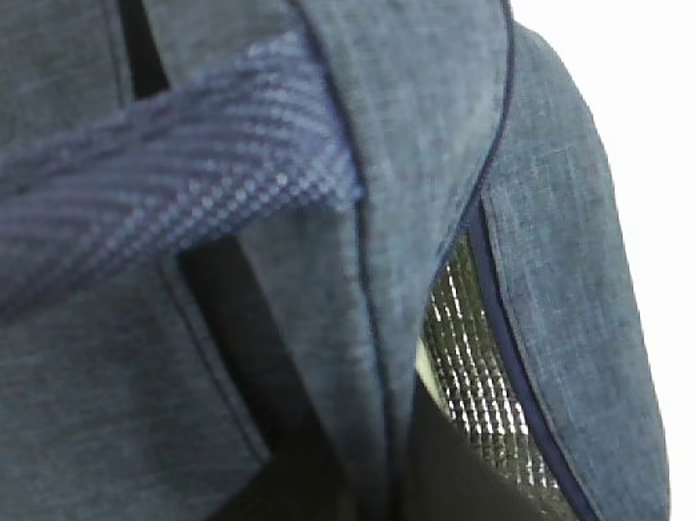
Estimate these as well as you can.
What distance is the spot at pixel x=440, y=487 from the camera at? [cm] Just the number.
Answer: 7.8
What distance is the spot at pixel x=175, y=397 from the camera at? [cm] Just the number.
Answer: 11.6
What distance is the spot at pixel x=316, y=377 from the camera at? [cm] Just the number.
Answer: 9.6
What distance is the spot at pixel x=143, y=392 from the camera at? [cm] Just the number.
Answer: 11.6
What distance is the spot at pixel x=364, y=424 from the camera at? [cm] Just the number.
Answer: 9.3
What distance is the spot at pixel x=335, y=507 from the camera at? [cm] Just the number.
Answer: 7.3
